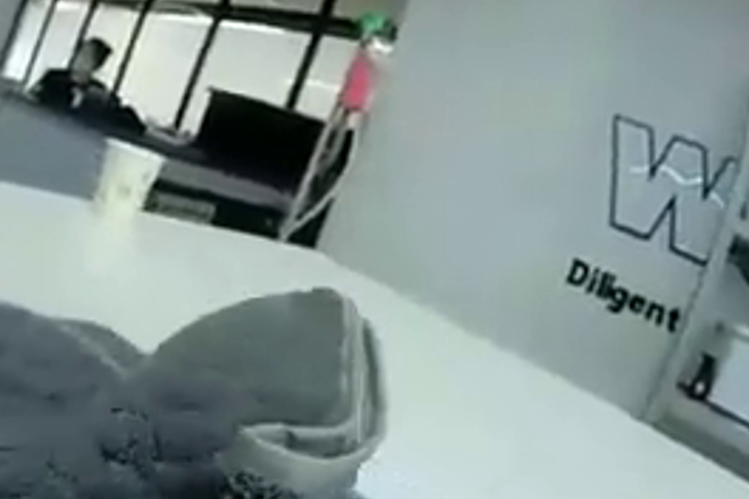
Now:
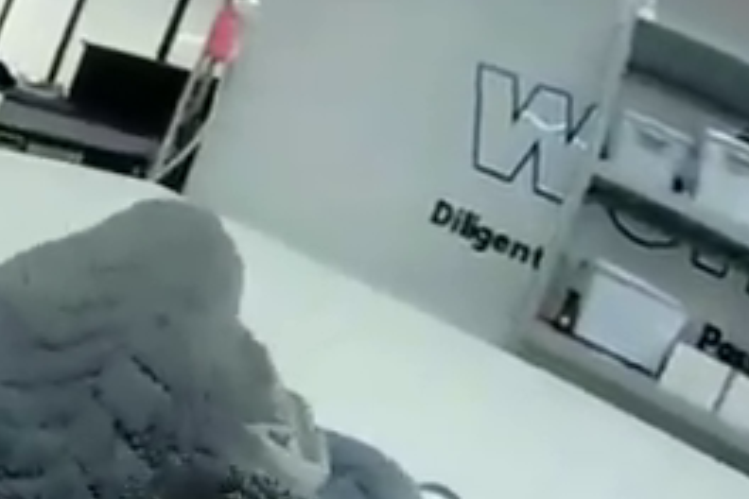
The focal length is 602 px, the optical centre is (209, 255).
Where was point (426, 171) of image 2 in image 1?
[563, 229]
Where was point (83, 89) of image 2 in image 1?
[210, 135]
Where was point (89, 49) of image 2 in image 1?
[216, 95]
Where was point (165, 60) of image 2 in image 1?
[295, 109]
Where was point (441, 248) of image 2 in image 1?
[577, 309]
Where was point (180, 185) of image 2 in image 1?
[313, 241]
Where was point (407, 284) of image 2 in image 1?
[541, 347]
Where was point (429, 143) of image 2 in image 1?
[565, 199]
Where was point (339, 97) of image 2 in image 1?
[476, 151]
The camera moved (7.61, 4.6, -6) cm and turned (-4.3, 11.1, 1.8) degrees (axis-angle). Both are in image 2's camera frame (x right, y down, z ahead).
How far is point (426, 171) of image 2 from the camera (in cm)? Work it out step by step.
Same point in image 1: (563, 229)
Lens distortion: too large to triangulate
Depth by eye ≈ 246.5 cm
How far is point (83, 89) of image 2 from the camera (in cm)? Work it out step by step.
Same point in image 1: (210, 135)
Lens distortion: too large to triangulate
Depth by eye ≈ 402.9 cm
